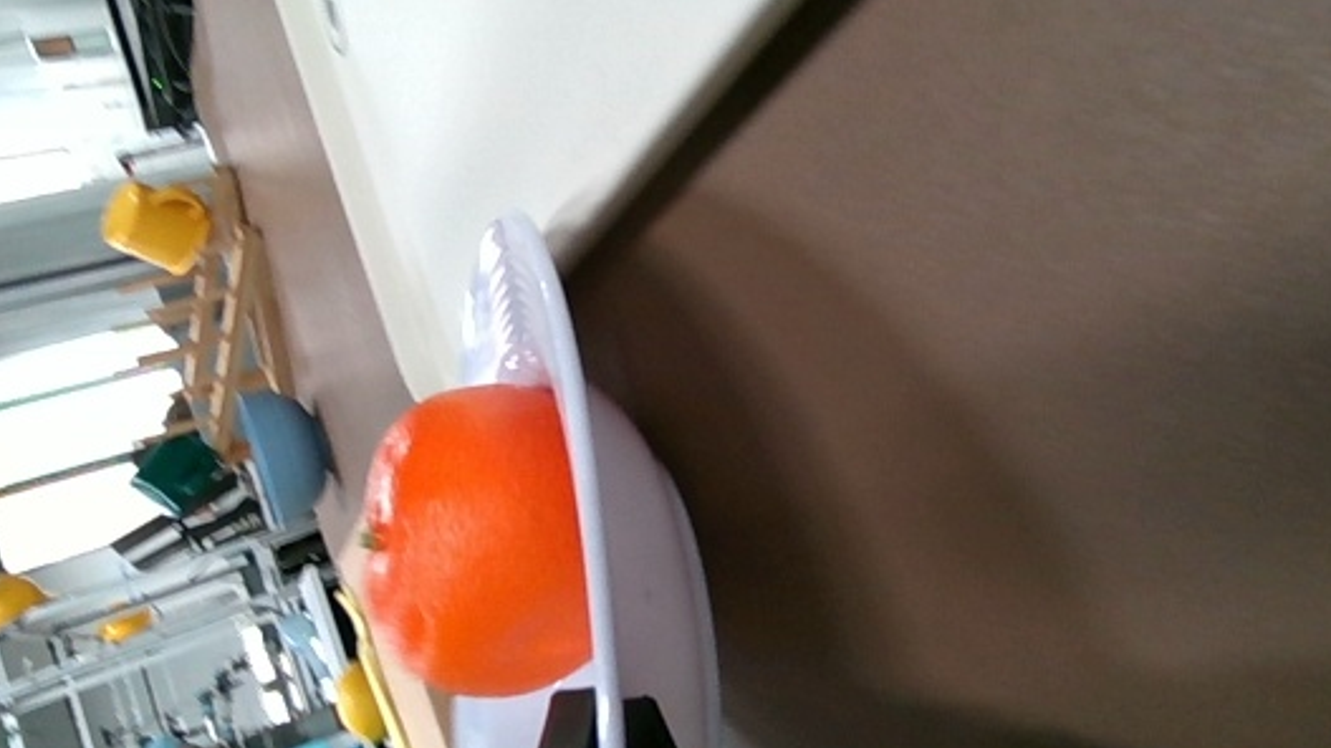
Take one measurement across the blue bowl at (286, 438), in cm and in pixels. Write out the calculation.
Real size ≈ 11.8 cm
Opposite edges: (271, 393), (307, 514)
Size in pixels = sqrt((307 - 271)^2 + (514 - 393)^2) = 126 px
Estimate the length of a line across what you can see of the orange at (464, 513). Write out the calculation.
Real size ≈ 6.2 cm
Opposite edges: (448, 393), (490, 693)
Size in pixels = sqrt((490 - 448)^2 + (693 - 393)^2) = 303 px
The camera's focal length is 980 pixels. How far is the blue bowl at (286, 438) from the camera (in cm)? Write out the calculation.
Distance from the camera = focal length * real size / size in pixels = 980 * 11.8 / 126 = 91.8 cm
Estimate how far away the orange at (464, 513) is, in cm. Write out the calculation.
Distance from the camera = focal length * real size / size in pixels = 980 * 6.2 / 303 = 20.1 cm
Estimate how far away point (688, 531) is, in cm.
18.6
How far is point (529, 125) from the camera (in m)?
0.241
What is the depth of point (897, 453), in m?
0.155
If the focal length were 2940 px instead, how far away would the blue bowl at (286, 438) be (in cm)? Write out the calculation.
Distance from the camera = focal length * real size / size in pixels = 2940 * 11.8 / 126 = 275.3 cm
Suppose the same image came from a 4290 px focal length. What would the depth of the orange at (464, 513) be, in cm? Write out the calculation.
Distance from the camera = focal length * real size / size in pixels = 4290 * 6.2 / 303 = 87.8 cm
